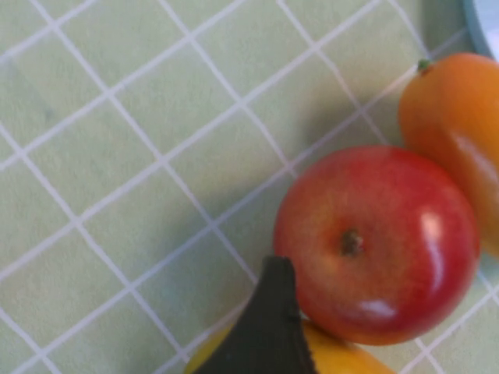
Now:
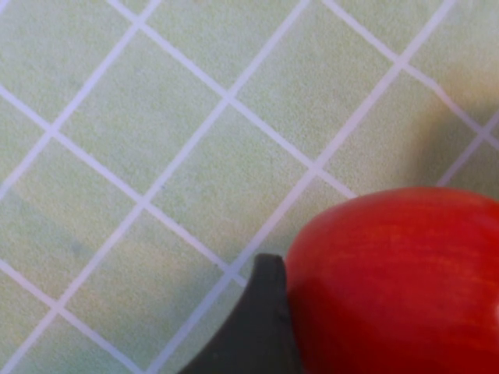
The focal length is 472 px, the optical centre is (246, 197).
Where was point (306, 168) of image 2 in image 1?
[235, 102]
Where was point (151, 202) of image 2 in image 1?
[114, 95]
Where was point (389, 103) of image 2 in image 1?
[301, 72]
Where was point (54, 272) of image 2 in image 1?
[26, 127]
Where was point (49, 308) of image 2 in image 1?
[14, 152]
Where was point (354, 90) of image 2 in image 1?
[279, 57]
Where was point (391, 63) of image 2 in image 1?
[309, 46]
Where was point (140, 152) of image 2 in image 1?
[116, 57]
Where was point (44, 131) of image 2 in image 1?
[48, 23]
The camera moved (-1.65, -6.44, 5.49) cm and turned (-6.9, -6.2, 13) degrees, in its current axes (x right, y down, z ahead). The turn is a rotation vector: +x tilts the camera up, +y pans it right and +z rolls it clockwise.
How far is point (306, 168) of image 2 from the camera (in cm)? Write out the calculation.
Match in image 1: (235, 102)
Lens distortion: small
With the camera's turn undone = (235, 102) rotated by (6.9, 6.2, -13) degrees = (258, 41)
Shift in y = 41 − 168 = -127 px
Pixels from centre = 41 − 197 = -156 px
Depth = (focal length × move down − pixels from centre × move ahead) ÷ shift = (472 × (-6.44) − (-156) × 5.49) ÷ (-127) = (-3039.68 − (-856.44)) ÷ (-127) = -2183.24 ÷ (-127) = 17.2 cm
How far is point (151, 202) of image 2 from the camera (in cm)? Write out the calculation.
Match in image 1: (114, 95)
Lens distortion: small
With the camera's turn undone = (114, 95) rotated by (6.9, 6.2, -13) degrees = (138, 65)
Shift in y = 65 − 202 = -137 px
Pixels from centre = 65 − 197 = -132 px
Depth = (focal length × move down − pixels from centre × move ahead) ÷ shift = (472 × (-6.44) − (-132) × 5.49) ÷ (-137) = (-3039.68 − (-724.68)) ÷ (-137) = -2315 ÷ (-137) = 16.9 cm
